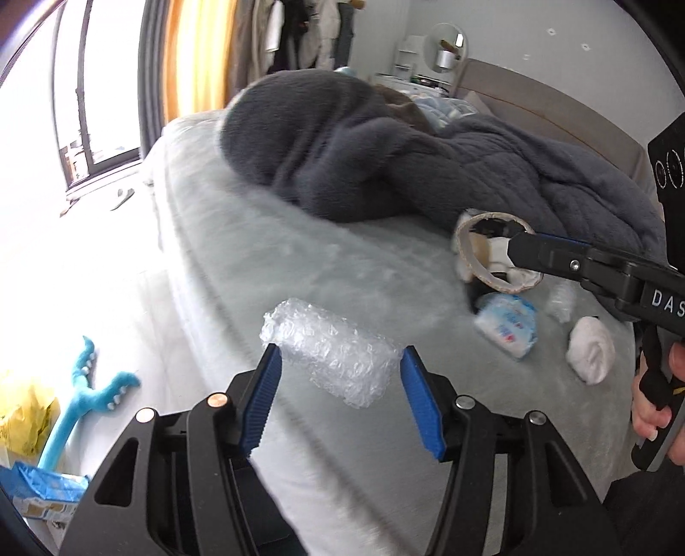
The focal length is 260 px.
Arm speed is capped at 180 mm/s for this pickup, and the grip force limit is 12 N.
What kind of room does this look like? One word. Bedroom
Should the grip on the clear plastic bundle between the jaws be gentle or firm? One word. Gentle
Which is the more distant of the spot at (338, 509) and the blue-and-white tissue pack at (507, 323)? blue-and-white tissue pack at (507, 323)
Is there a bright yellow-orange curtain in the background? Yes, a yellow-orange curtain hangs at the back near the window.
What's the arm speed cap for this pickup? 180 mm/s
